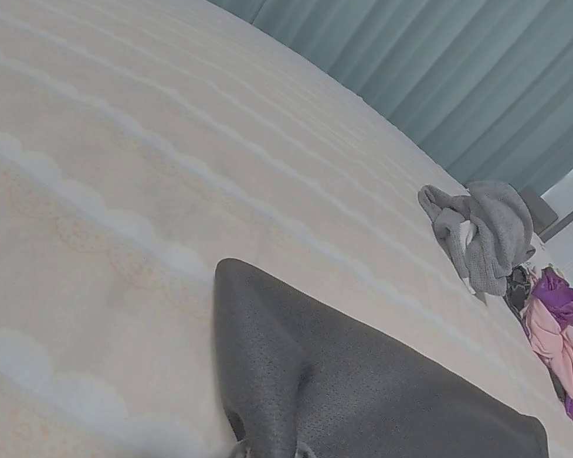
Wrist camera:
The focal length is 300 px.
- point (203, 184) z-depth: 7.4 inches.
- camera-to-point (421, 142) distance: 58.2 inches.
- distance from point (300, 109) to point (421, 142): 49.2 inches.
- depth at point (120, 332): 3.8 inches.
- range to point (396, 39): 49.8 inches.
- point (300, 109) depth from viewpoint: 17.6 inches.
- point (501, 68) observed depth: 47.1 inches.
